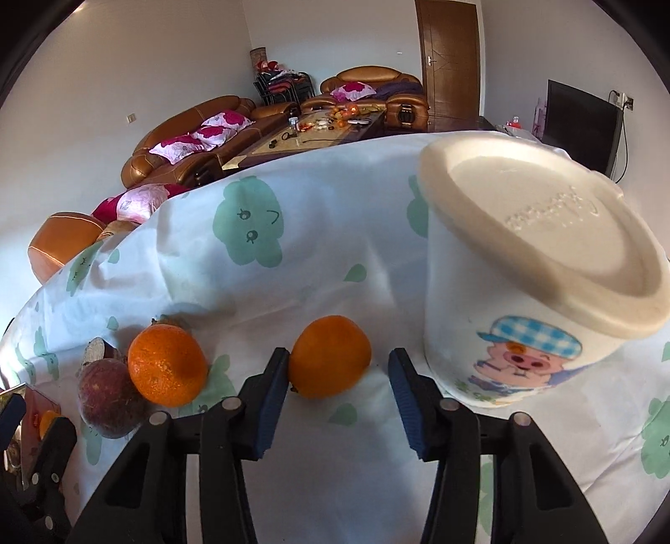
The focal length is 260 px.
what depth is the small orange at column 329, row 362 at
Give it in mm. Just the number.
103

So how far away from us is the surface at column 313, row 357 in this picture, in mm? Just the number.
104

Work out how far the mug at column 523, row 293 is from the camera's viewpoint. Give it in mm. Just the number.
41

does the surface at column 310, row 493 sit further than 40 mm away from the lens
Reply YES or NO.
YES

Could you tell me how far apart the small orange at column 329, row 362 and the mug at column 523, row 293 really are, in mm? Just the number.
79

